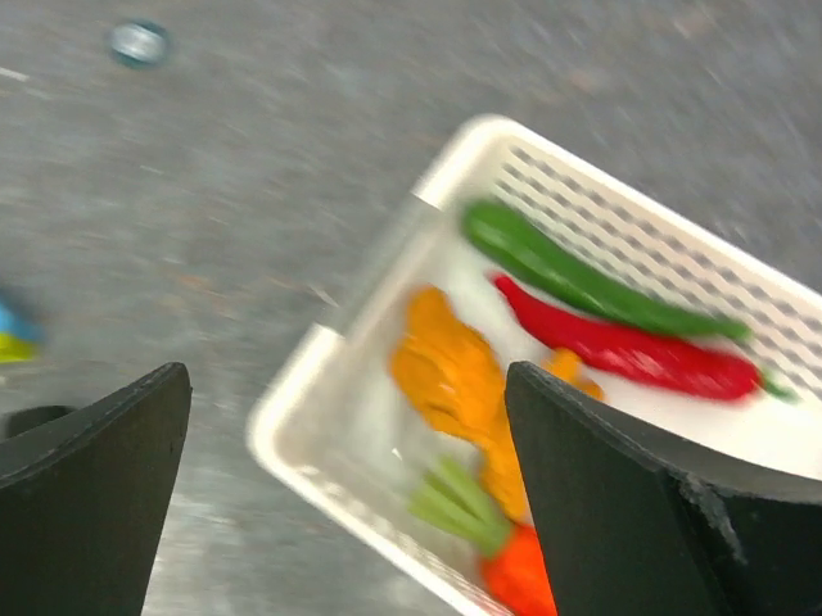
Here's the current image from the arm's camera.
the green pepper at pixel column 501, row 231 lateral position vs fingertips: 3.4 in to the right
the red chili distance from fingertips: 9.2 in
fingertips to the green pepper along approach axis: 6.1 in
